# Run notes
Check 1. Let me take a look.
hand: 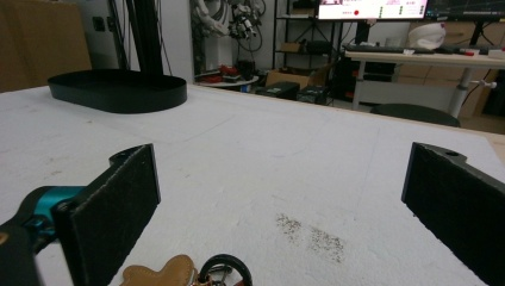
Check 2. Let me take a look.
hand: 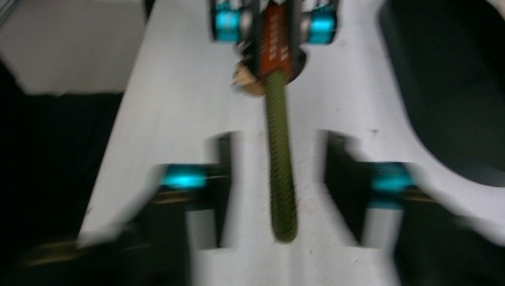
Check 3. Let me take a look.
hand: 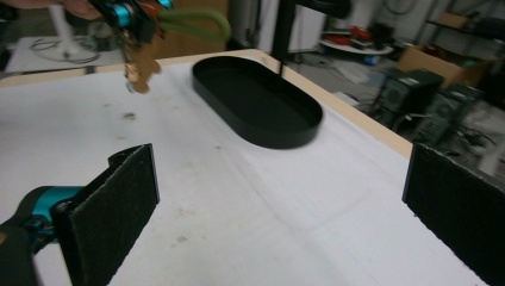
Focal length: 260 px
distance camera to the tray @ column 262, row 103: 479 mm.
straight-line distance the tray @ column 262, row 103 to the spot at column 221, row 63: 167 mm.
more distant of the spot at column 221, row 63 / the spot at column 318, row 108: The spot at column 221, row 63.
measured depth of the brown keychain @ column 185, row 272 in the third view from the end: 145 mm.
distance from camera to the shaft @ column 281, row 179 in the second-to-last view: 78 mm.
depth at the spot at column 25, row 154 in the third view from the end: 281 mm.
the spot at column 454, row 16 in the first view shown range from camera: 1402 mm.
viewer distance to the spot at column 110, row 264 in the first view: 64 mm.
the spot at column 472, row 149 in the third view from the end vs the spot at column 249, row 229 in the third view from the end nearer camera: The spot at column 249, row 229 in the third view from the end.
